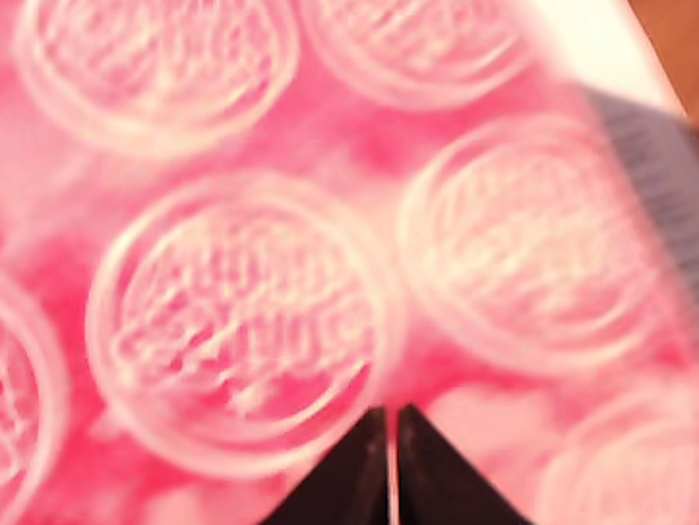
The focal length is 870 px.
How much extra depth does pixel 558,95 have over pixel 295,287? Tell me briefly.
The depth gap between pixel 295,287 and the farther pixel 558,95 is 3.2 centimeters.
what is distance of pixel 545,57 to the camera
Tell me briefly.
Seen from the camera, pixel 545,57 lies at a depth of 20.6 centimeters.
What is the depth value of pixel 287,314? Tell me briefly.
The estimated depth of pixel 287,314 from the camera is 16.7 centimeters.
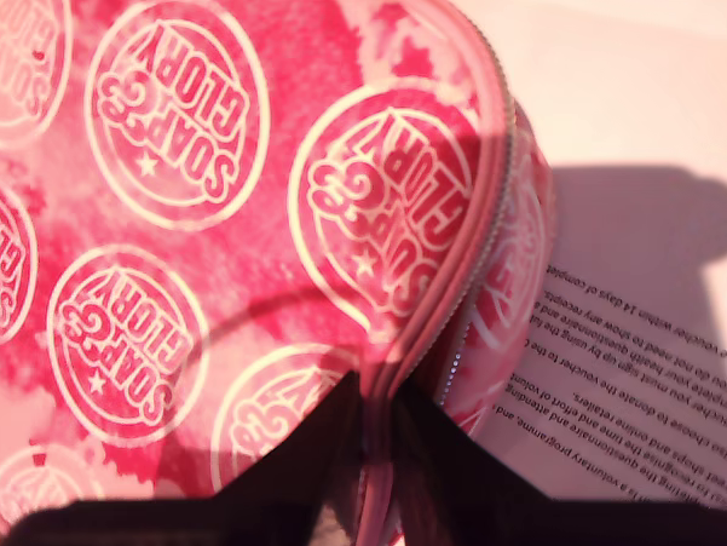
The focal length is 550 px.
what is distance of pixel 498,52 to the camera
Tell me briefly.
Seen from the camera, pixel 498,52 lies at a depth of 19.2 centimeters.
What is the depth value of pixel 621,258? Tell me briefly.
The estimated depth of pixel 621,258 from the camera is 17.5 centimeters.
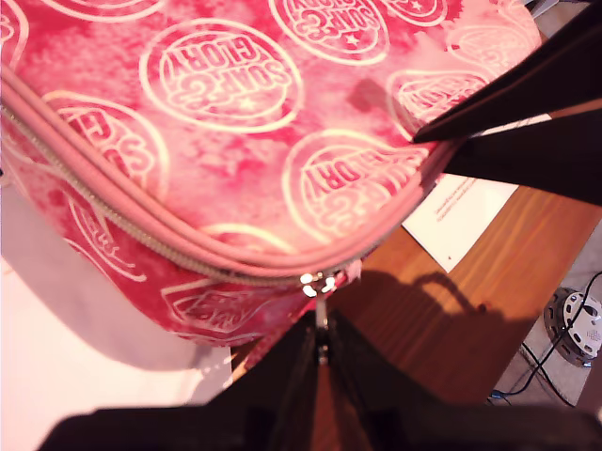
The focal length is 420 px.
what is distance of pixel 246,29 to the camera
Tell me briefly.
Seen from the camera, pixel 246,29 lies at a depth of 16.8 centimeters.
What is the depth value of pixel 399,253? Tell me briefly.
The estimated depth of pixel 399,253 from the camera is 28.0 centimeters.
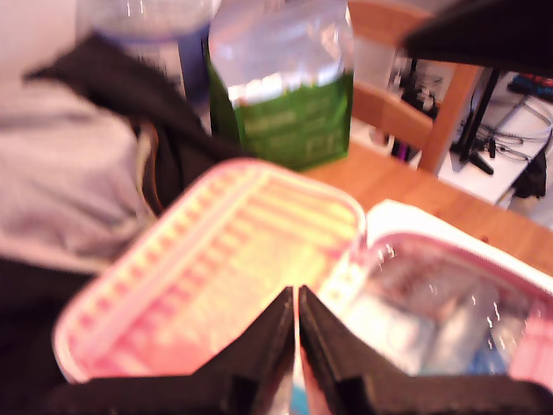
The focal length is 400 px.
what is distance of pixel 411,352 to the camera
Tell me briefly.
Seen from the camera, pixel 411,352 lies at a depth of 26.1 centimeters.
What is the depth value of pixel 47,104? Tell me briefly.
The estimated depth of pixel 47,104 from the camera is 40.1 centimeters.
